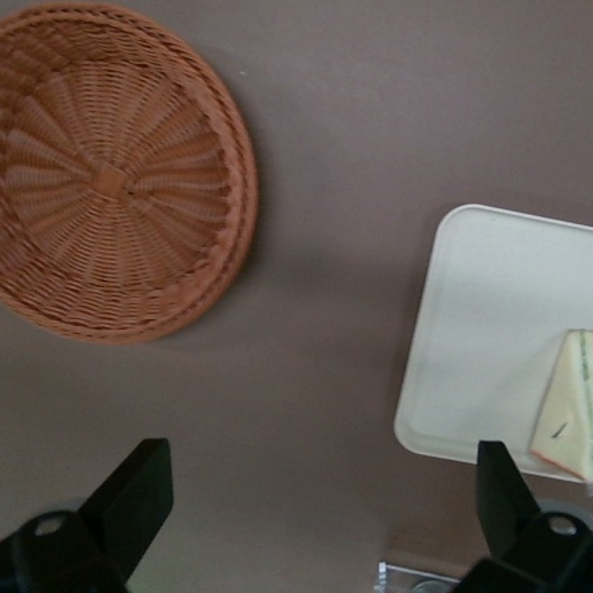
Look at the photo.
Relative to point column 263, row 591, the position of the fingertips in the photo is higher.
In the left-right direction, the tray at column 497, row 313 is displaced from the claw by 144 millimeters right.
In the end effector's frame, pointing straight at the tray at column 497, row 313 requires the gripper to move down.
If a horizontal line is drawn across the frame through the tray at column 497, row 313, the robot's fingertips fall below it.
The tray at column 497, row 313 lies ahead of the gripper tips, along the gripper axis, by 349 millimeters.
